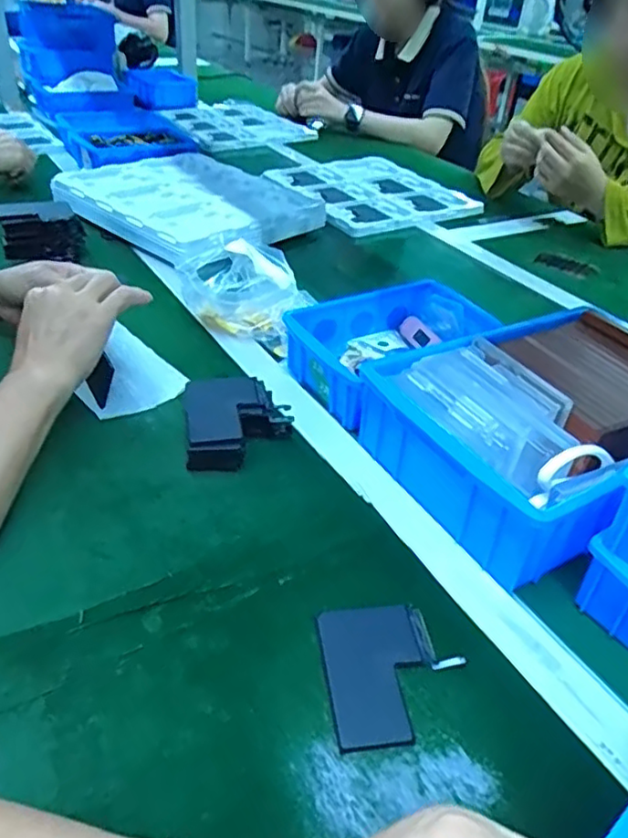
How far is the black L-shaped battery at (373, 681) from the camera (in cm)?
38.3
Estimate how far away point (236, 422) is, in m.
0.522
